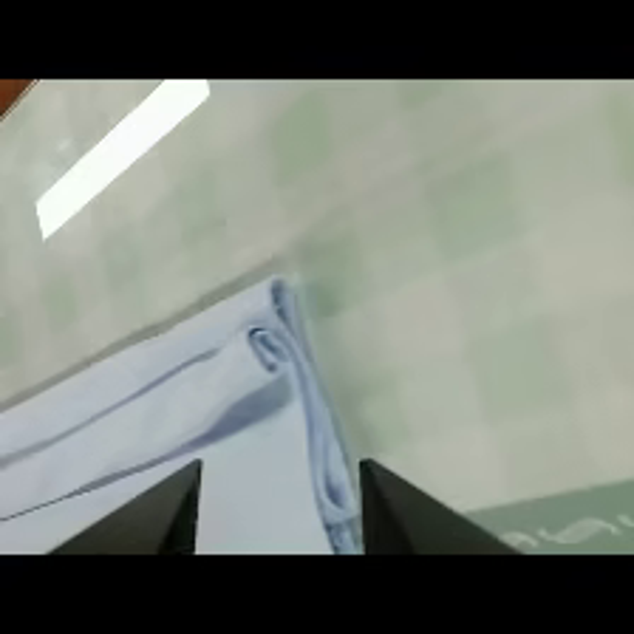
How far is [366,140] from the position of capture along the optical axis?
0.333 metres

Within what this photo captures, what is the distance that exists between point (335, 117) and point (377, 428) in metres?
0.167

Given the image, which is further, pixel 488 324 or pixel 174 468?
pixel 174 468

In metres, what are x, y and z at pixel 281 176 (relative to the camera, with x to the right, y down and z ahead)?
(0.004, -0.099, 0.367)

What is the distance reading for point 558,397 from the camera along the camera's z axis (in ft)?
0.955

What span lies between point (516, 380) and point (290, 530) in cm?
17.0

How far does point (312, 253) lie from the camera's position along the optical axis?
360mm

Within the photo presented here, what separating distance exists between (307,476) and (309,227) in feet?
0.474

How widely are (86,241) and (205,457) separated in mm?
183

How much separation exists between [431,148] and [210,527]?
277 millimetres

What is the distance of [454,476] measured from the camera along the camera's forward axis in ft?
1.074

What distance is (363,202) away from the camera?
0.338 m

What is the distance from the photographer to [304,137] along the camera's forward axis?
1.163ft

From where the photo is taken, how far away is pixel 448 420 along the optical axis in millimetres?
325

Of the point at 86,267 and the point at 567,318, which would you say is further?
the point at 86,267

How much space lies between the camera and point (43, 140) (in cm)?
49.7

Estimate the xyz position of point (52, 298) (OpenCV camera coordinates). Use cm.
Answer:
(-17.6, -4.2, 51.3)

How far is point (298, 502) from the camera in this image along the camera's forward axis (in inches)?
15.33

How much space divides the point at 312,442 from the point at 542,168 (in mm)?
188

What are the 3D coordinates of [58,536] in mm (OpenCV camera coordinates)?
(-183, 155, 547)

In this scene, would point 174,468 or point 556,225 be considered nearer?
point 556,225
